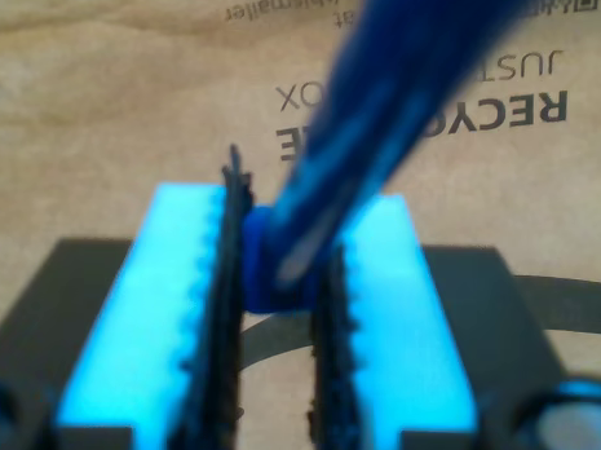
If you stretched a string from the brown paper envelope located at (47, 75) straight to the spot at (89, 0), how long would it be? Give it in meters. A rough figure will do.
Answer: Best guess: 0.03 meters.
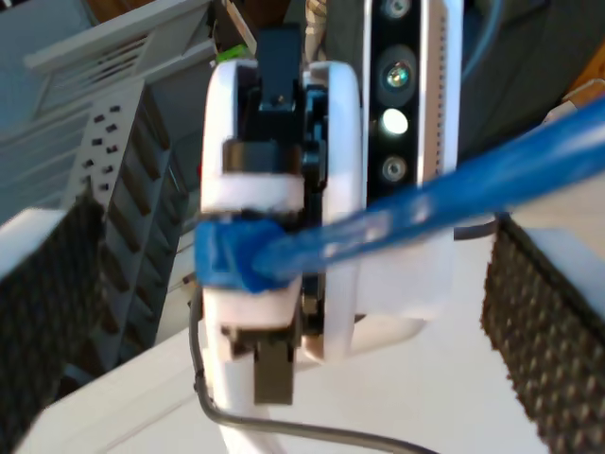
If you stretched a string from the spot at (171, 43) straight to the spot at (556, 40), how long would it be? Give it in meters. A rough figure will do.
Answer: Best guess: 2.21 meters.
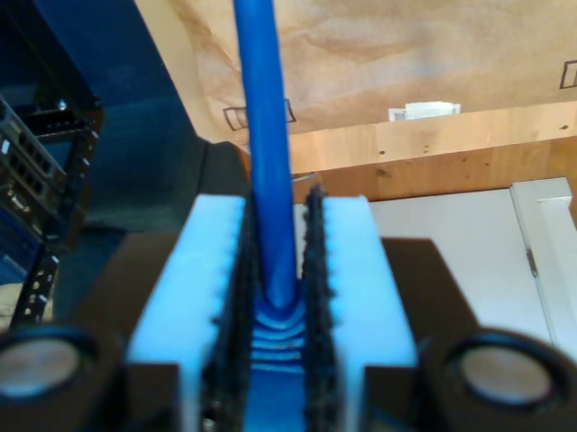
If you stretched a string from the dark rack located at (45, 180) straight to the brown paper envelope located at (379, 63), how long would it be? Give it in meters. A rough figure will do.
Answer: Best guess: 0.36 meters.
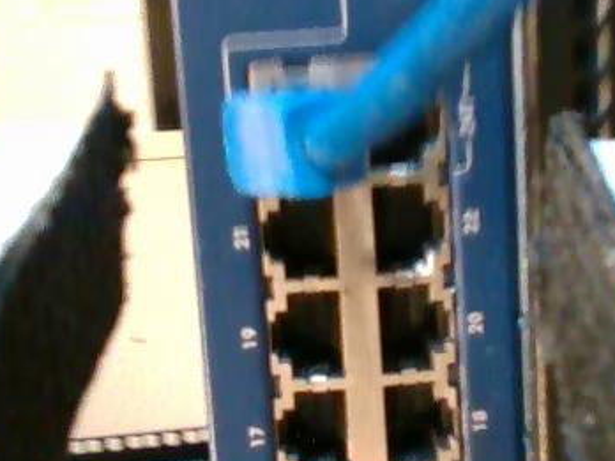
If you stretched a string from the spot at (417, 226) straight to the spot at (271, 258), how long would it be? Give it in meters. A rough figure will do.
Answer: Best guess: 0.02 meters.
